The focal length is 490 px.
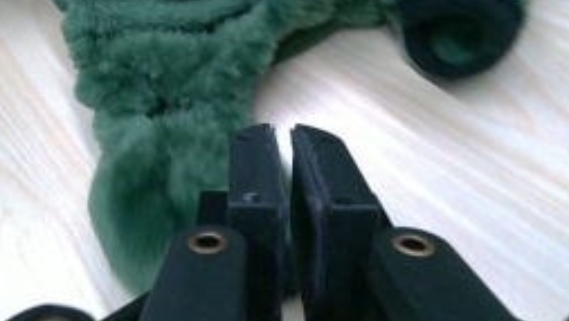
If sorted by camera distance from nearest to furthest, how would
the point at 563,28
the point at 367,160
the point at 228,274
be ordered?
the point at 228,274
the point at 367,160
the point at 563,28

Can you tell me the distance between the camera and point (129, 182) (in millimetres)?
135

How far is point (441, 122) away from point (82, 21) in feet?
0.471

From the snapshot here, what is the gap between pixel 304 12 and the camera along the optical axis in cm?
19.0

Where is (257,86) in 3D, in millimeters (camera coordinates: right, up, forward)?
(-12, 32, 206)

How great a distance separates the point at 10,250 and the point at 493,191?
0.564ft

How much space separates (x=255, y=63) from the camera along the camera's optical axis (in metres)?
0.186

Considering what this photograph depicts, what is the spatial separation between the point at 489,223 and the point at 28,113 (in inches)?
7.40

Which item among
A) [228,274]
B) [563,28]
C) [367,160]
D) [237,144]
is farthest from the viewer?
[563,28]

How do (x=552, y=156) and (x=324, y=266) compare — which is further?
(x=552, y=156)

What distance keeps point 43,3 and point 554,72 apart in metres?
0.243

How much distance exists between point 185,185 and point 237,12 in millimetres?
88

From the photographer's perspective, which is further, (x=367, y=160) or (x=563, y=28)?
(x=563, y=28)

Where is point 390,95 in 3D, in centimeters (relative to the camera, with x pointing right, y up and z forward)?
(4.2, 2.6, 19.9)

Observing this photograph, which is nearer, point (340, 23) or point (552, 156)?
point (552, 156)

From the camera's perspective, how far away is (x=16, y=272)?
0.166 metres

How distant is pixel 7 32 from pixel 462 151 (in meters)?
0.221

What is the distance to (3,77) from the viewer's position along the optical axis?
0.218 m

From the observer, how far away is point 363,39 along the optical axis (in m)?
0.217

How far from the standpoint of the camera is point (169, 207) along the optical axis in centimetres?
13.7

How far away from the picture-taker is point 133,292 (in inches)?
5.98

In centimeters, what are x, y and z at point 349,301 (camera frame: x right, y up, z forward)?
(1.0, -2.1, 7.7)

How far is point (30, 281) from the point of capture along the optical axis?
0.164m
